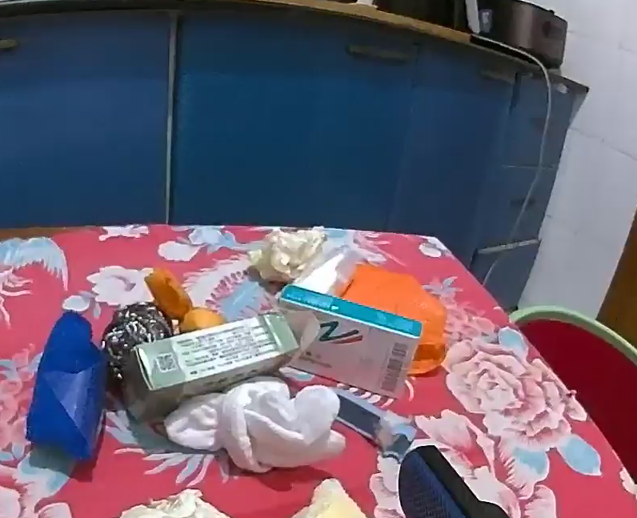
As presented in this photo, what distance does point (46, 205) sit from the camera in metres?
0.585

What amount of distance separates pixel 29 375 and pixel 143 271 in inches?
5.98

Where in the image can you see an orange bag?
(400, 303)

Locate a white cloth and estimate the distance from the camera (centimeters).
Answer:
[264, 420], 21.5 centimeters

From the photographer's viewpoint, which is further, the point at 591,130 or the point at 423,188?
the point at 591,130

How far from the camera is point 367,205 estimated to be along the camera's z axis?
956 millimetres

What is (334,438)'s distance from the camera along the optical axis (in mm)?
225

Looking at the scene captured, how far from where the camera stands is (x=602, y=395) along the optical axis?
492 mm

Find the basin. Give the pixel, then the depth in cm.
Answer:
(608,392), 48.7 cm

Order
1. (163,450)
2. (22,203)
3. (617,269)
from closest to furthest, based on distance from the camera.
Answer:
(163,450), (22,203), (617,269)

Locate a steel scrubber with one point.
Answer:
(132, 331)

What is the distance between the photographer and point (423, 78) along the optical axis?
0.902 meters

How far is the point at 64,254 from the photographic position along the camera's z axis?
1.329 feet

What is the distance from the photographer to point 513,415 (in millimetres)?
307

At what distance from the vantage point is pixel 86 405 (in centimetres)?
21.4

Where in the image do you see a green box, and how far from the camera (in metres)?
(216, 364), 0.234 metres

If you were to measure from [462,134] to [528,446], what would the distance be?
0.871 m

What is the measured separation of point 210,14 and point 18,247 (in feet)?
1.361

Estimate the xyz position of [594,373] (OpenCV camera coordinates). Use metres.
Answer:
(0.326, 0.117, 0.497)

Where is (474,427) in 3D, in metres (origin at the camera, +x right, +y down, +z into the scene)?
(0.103, 0.102, 0.291)

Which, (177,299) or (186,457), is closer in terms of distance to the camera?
(186,457)

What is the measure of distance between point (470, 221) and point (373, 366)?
0.986 metres

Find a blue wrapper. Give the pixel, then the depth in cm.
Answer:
[70,392], 21.0 cm
